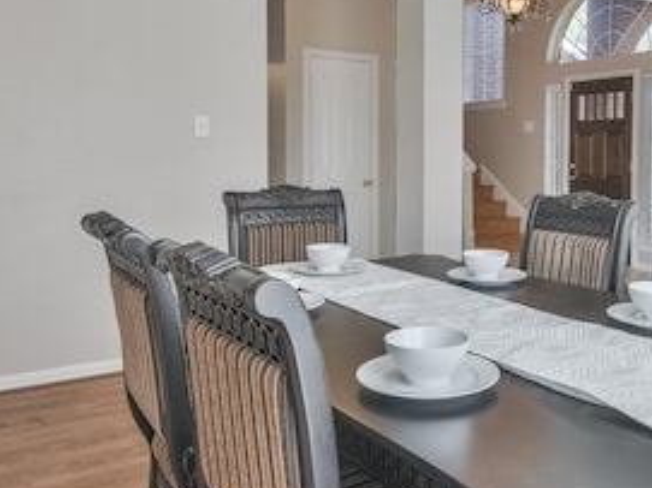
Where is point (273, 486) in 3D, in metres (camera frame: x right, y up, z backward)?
(-0.06, -0.33, -1.07)

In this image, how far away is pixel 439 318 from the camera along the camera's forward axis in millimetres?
1795

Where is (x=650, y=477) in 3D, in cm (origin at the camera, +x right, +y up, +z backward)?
(45, -32, -97)

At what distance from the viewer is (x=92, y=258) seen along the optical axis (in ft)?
12.5

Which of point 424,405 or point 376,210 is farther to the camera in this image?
point 376,210

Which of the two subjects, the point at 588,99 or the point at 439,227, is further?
the point at 588,99

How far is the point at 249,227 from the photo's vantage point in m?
2.76

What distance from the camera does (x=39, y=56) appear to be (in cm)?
360

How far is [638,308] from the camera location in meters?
1.66

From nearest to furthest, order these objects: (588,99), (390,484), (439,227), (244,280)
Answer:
1. (244,280)
2. (390,484)
3. (439,227)
4. (588,99)

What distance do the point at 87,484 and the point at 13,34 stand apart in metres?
2.09

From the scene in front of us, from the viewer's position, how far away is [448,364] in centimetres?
129

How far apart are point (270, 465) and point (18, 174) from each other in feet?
9.83

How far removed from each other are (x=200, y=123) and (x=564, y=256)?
2.29 m

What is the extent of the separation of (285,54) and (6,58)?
256 centimetres

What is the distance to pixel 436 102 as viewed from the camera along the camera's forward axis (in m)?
4.39

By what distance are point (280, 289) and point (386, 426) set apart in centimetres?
38

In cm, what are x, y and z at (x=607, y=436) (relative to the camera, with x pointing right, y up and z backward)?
(45, -30, -110)

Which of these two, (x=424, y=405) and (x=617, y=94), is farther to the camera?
(x=617, y=94)

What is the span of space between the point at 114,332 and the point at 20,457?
3.37 ft

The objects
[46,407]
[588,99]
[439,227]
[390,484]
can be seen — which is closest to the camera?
[390,484]

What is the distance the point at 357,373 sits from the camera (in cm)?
141

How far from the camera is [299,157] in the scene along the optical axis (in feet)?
19.1
